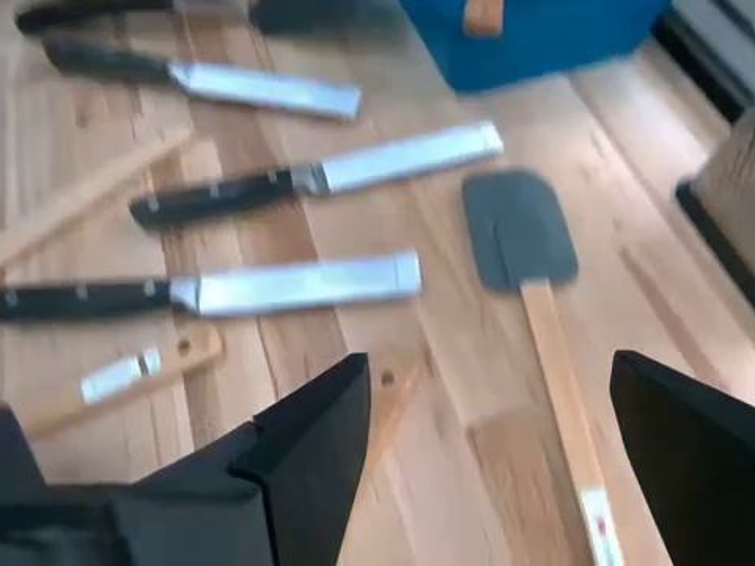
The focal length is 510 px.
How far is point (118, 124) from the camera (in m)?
0.36
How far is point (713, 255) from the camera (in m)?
0.33
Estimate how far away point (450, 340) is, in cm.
29.2
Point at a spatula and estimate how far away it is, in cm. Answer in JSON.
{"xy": [521, 236], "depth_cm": 31.9}
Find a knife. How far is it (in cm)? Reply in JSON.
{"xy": [439, 150], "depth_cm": 35.4}
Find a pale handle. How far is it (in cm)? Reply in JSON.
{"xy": [153, 368], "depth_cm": 26.9}
